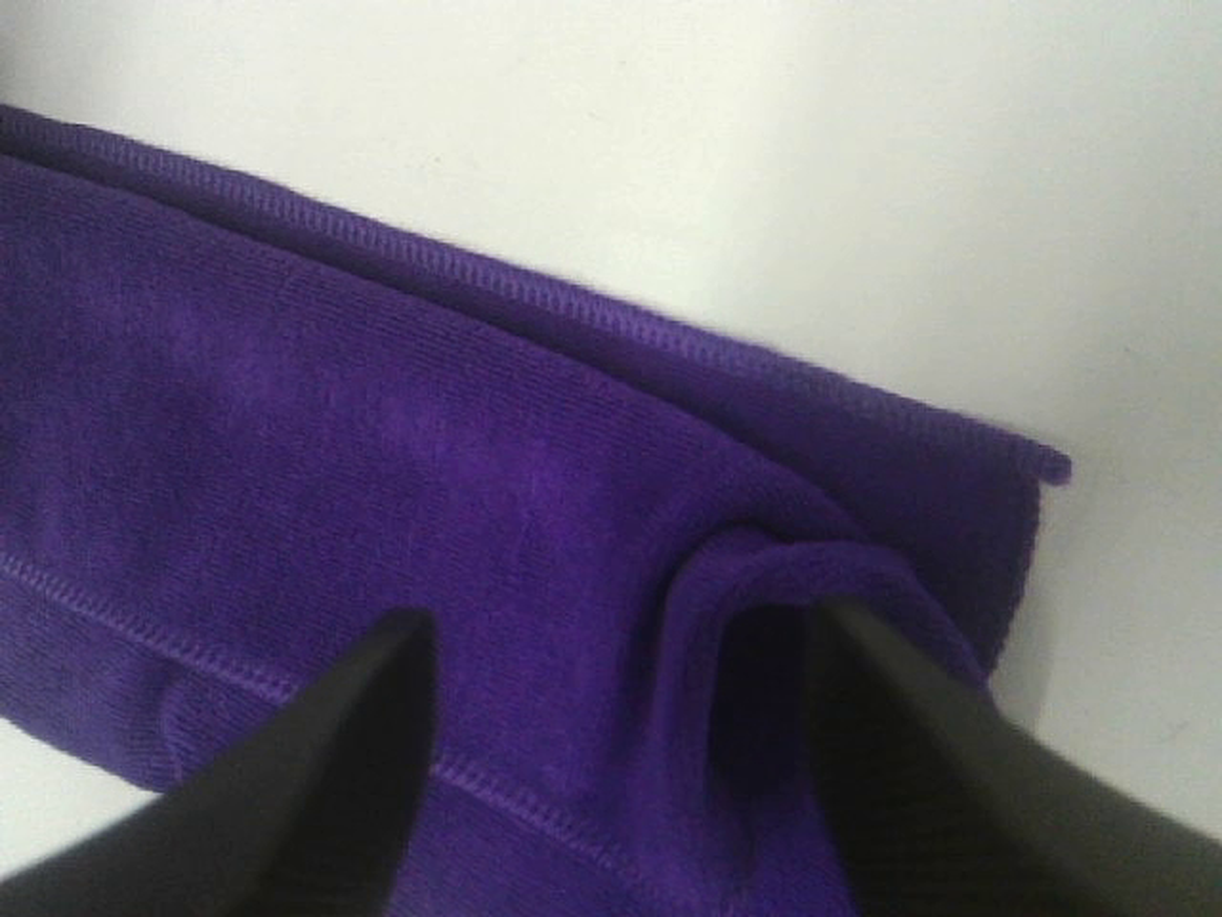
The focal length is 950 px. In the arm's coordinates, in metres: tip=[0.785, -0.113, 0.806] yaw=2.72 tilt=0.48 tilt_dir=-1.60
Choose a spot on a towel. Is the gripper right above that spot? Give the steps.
Towel: pixel (384, 461)
Spot straight below the gripper: (659, 622)
Offset right in the picture ≈ -0.058 m
Offset up in the picture ≈ 0.029 m
Picture right, in the arm's axes = (cos(yaw), sin(yaw)) = (cos(2.72), sin(2.72)) = (-0.912, 0.409)
Picture up, in the arm's axes = (-sin(yaw), cos(yaw)) = (-0.409, -0.912)
Move = offset right × picture right + offset up × picture up = -0.058 × (-0.912, 0.409) + 0.029 × (-0.409, -0.912) = (0.041, -0.050) m
Target = tip + move = (0.785, -0.113) + (0.041, -0.050) = (0.826, -0.163) m
Length of the move = √(0.041² + (-0.050)²) = 0.065 m
Lined up (within 0.02 m)? 0.065 ≥ 0.02, so no
